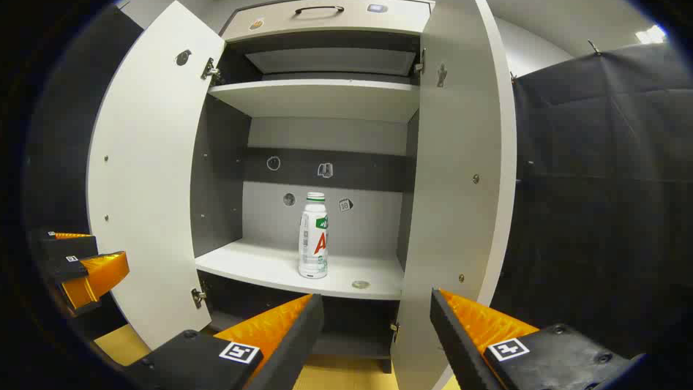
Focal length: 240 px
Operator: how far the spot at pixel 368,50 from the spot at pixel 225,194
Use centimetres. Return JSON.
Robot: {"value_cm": 57.8}
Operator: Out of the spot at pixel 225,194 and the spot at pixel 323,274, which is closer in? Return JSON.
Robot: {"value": "spot at pixel 323,274"}
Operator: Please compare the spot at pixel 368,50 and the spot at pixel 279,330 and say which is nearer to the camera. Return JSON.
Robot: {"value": "spot at pixel 279,330"}
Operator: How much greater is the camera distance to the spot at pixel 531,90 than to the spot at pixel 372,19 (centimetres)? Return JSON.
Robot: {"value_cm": 45.4}
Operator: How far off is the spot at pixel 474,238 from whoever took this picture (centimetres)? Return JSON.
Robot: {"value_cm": 16.9}
